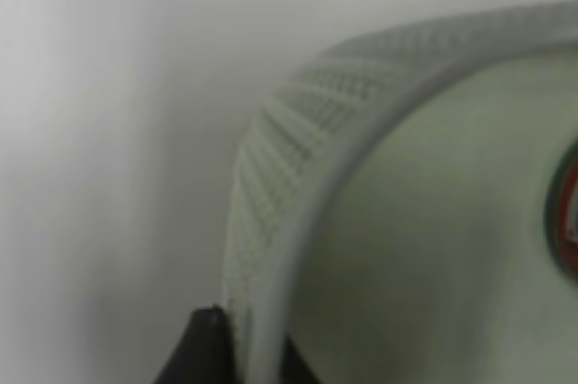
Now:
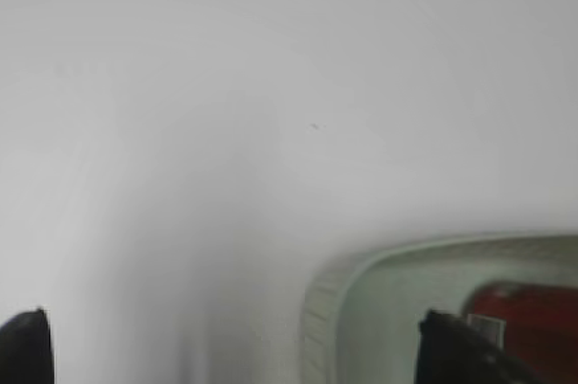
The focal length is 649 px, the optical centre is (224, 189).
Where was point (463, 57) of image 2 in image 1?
out of view
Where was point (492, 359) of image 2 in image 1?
on the gripper
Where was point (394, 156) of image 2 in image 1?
out of view
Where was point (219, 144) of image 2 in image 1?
out of view
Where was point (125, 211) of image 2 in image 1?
out of view
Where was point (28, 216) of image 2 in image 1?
out of view
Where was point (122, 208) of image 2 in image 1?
out of view
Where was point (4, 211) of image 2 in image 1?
out of view
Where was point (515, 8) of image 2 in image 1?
out of view
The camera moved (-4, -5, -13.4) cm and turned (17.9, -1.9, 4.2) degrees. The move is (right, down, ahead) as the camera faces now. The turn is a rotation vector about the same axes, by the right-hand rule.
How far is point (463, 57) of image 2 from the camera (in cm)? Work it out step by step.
Same point in image 1: out of view, so can't triangulate
Estimated depth ≈ 38.0 cm
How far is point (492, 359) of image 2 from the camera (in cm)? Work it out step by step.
Same point in image 1: it moves with the camera, so can't triangulate
Estimated depth ≈ 9.8 cm
